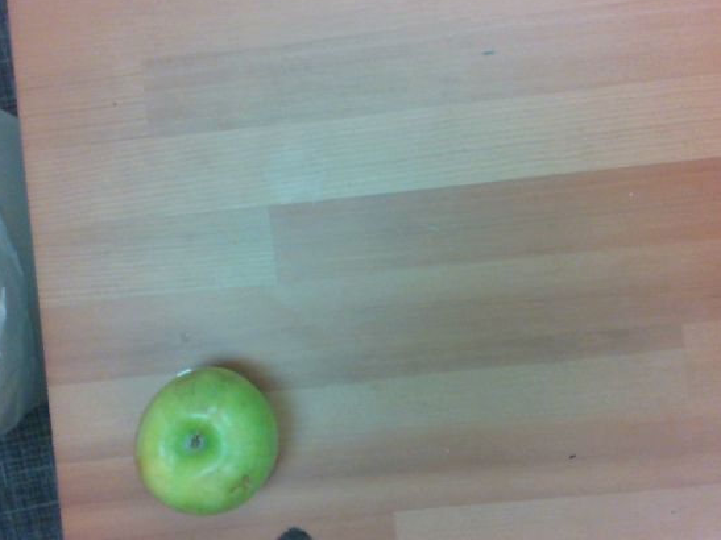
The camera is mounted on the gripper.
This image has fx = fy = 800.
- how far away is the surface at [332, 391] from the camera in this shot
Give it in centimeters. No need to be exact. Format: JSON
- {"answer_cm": 42}
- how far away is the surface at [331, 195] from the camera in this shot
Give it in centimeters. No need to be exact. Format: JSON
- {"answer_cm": 42}
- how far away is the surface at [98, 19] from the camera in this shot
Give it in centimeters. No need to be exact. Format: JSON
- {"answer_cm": 42}
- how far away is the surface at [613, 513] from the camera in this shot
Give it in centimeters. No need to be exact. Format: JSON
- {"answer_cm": 42}
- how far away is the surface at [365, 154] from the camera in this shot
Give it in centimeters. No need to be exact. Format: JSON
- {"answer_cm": 42}
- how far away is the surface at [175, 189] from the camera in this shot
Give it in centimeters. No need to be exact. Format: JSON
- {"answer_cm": 42}
